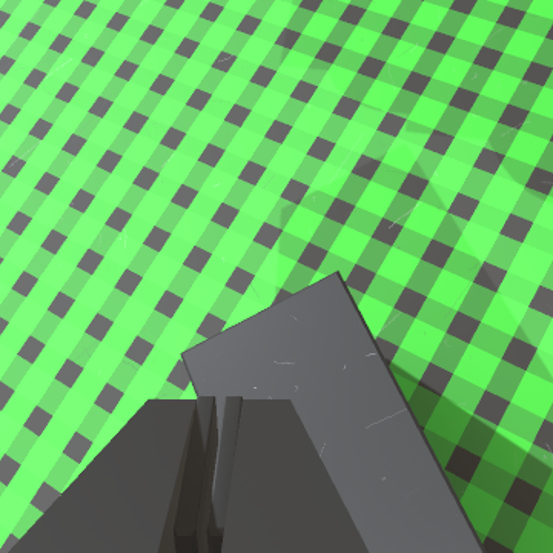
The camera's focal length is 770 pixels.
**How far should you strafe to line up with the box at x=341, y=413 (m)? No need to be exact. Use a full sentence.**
Laterally, the box lies away from the gripper tips by 0.02 m to the right.

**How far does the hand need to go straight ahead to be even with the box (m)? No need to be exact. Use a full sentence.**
In the gripper's forward direction, the gap from the tips to the box measures 0.07 m.

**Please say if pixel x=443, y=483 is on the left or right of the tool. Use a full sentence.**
Horizontally, pixel x=443, y=483 is offset from the gripper to the right.

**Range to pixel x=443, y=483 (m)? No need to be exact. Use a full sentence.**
In this image, the depth of pixel x=443, y=483 is roughly 0.16 m.

